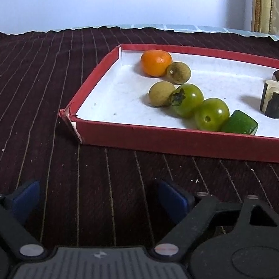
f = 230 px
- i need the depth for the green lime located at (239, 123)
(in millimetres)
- Around 184 millimetres.
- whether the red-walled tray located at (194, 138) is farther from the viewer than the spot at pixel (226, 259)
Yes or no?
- yes
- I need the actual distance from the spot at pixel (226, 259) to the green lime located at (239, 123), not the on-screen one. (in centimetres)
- 14.8 centimetres
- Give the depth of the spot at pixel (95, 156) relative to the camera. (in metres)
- Depth: 0.195 metres.
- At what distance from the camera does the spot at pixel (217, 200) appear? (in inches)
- Its depth is about 3.8 inches.
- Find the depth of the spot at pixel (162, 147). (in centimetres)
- Maybe 19.1 centimetres.
